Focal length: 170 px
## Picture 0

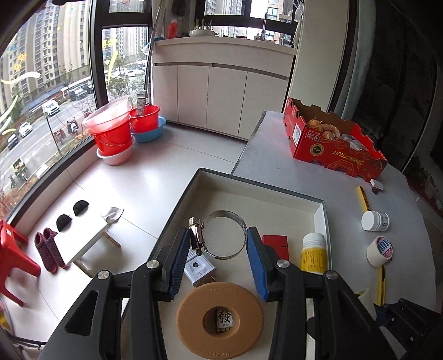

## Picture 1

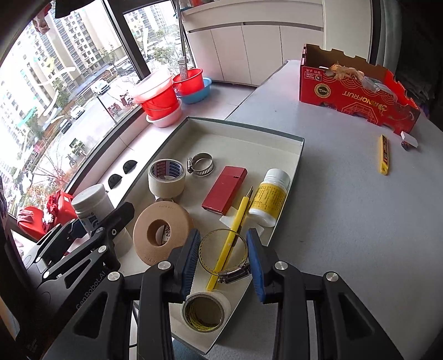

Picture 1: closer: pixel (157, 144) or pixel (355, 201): pixel (355, 201)
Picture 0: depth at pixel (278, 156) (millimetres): 363
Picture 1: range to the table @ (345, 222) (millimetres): 175
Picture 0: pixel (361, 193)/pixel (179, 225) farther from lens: pixel (361, 193)
